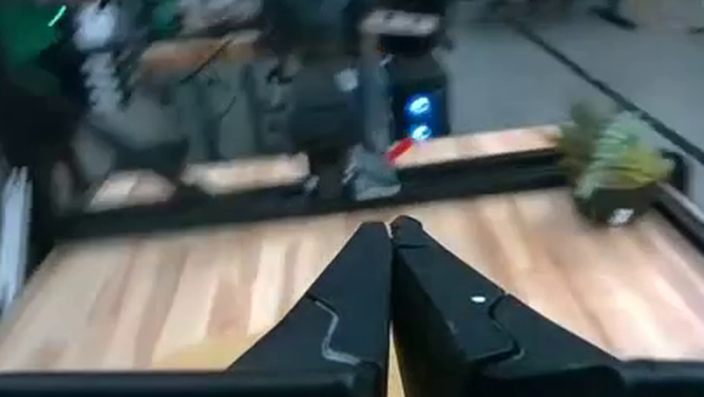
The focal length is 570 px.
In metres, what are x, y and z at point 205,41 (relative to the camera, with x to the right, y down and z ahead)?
(-0.434, -0.465, 1.645)

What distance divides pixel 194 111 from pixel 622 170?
137.3cm

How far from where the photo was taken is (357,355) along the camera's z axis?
2.43 inches

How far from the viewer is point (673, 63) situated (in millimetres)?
3448

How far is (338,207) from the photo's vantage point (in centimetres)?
71.5

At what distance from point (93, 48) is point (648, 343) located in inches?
68.34

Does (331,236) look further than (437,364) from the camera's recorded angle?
Yes

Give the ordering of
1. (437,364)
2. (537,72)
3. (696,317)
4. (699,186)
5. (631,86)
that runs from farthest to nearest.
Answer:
(537,72) → (631,86) → (699,186) → (696,317) → (437,364)

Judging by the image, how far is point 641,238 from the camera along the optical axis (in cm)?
60.0

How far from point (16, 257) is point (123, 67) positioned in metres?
1.216

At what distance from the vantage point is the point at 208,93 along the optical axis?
176.7cm

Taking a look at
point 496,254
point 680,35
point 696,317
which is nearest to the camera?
point 696,317

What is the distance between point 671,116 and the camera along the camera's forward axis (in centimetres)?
280.3

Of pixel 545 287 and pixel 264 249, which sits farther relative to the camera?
pixel 264 249

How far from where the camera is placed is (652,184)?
1.927 ft

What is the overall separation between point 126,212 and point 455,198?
0.425m

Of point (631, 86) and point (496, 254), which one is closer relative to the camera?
point (496, 254)

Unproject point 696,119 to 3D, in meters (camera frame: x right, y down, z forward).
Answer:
(1.667, -0.382, 2.733)

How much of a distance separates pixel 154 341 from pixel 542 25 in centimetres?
466.3

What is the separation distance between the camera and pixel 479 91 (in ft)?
11.199

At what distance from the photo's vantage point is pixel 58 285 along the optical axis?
64.6 cm

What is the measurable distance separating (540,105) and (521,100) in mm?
123

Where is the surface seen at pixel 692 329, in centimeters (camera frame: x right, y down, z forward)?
(28.4, 10.9, 48.4)
